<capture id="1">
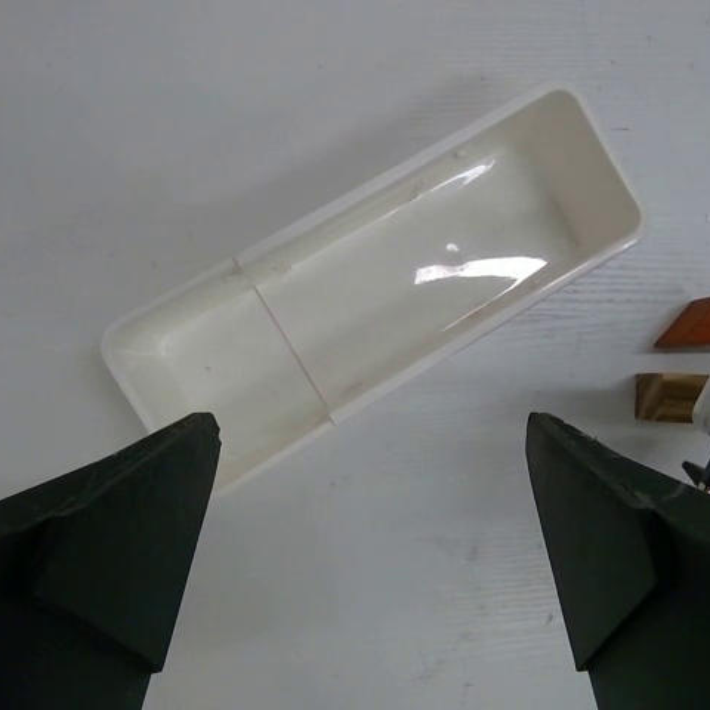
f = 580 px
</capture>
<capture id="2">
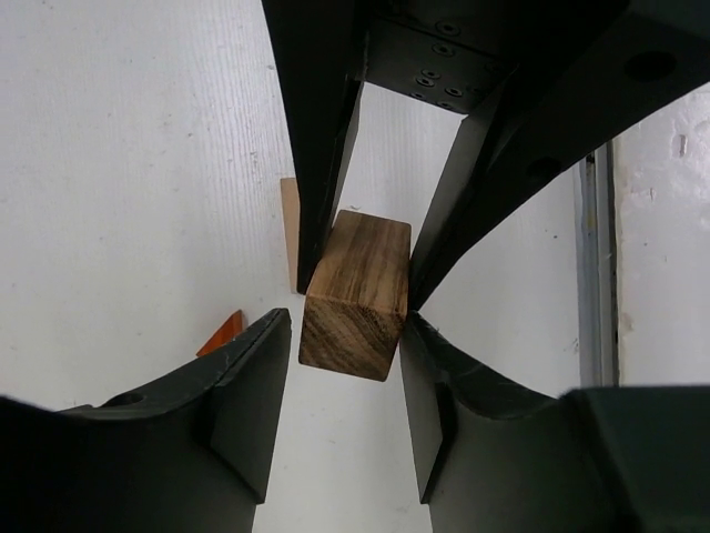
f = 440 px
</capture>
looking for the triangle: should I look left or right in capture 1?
right
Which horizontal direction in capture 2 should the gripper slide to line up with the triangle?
left
